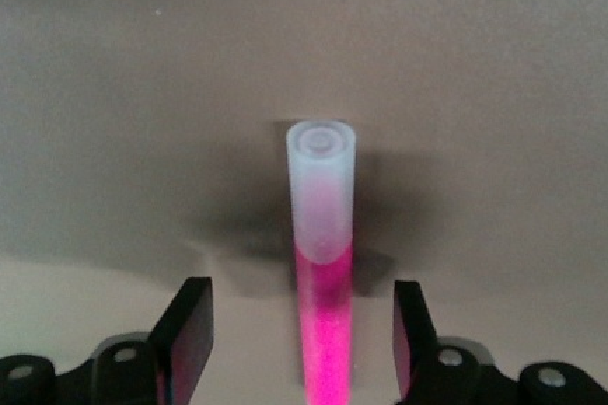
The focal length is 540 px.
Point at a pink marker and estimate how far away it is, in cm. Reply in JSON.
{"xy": [320, 146], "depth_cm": 12.4}
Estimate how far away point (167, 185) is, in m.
0.140
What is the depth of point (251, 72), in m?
0.117
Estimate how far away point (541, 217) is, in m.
0.143
